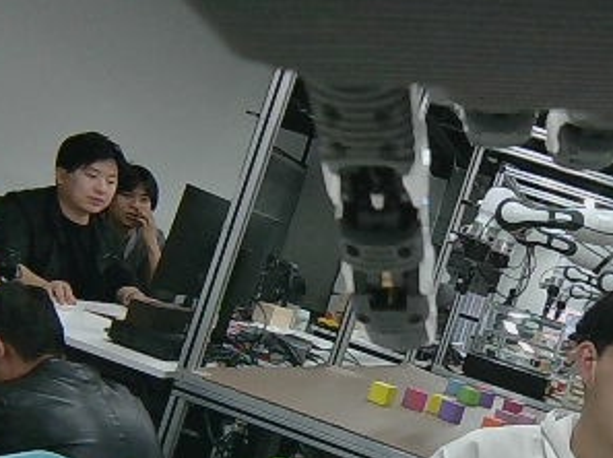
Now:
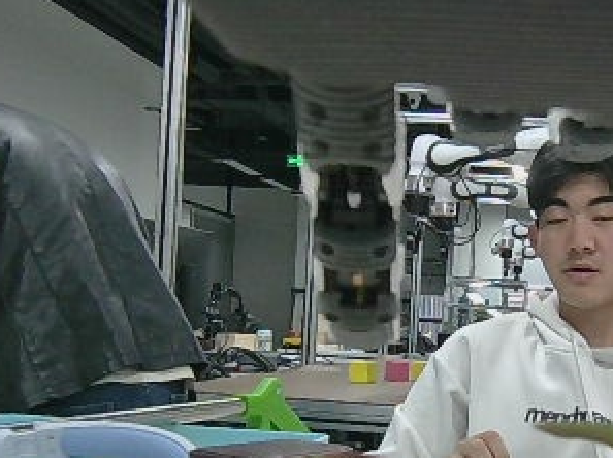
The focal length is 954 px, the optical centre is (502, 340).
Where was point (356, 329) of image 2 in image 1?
moved
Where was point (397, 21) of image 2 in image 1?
on the gripper
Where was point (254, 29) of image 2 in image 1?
on the gripper
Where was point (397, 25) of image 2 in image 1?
on the gripper
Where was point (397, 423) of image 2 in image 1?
out of view
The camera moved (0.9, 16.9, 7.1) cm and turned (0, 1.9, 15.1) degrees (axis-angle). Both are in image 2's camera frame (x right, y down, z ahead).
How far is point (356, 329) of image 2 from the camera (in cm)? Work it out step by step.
Same point in image 1: it moved, so can't triangulate
Estimated depth ≈ 16.0 cm
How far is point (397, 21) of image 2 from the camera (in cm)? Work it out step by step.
Same point in image 1: it moves with the camera, so can't triangulate
Estimated depth ≈ 8.9 cm
